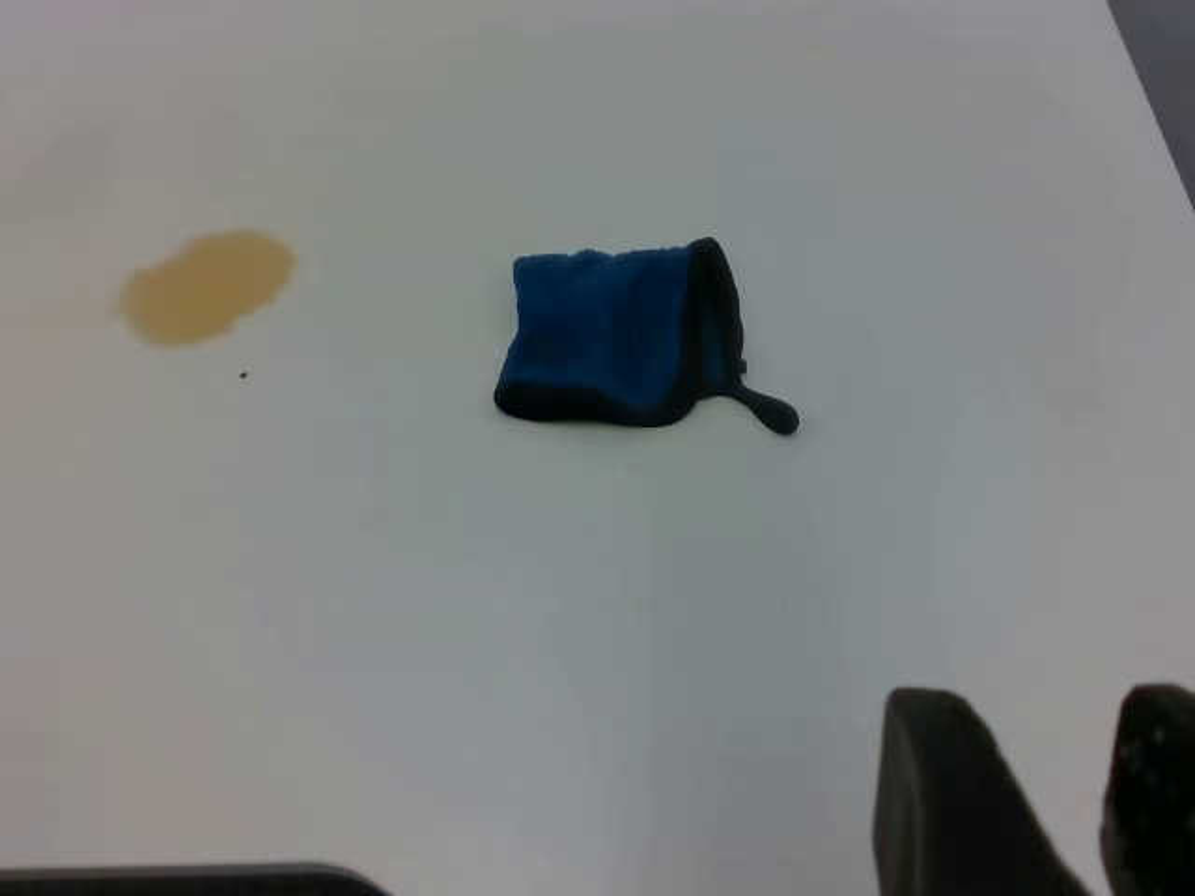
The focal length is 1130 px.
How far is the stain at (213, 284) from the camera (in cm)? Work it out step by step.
Actual size: about 9.1 cm
Endpoints: (133, 328), (284, 246)
Size in pixels = sqrt((284 - 133)^2 + (328 - 246)^2) = 172 px
Depth = focal length * actual size / size in pixels = 1130 * 9.1 / 172 = 59.8 cm
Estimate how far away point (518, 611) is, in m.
0.510
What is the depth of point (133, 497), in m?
0.547
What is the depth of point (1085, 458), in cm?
54.7
